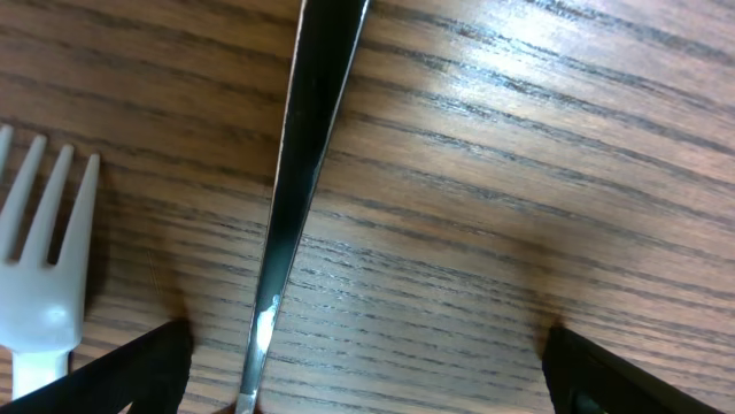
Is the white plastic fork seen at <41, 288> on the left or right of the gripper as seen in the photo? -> From the hand's current position, the white plastic fork seen at <41, 288> is to the left.
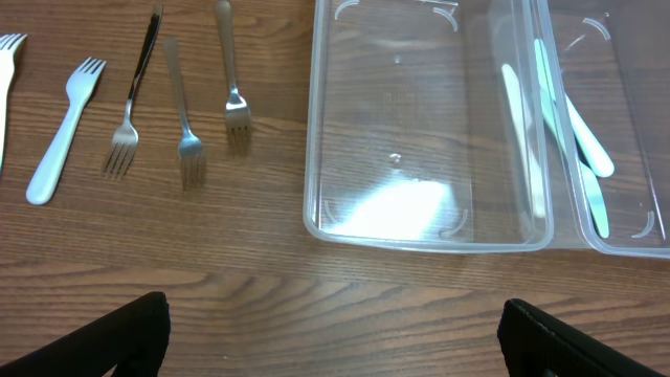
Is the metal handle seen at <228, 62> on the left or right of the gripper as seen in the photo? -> From the hand's current position, the metal handle seen at <228, 62> is to the left.
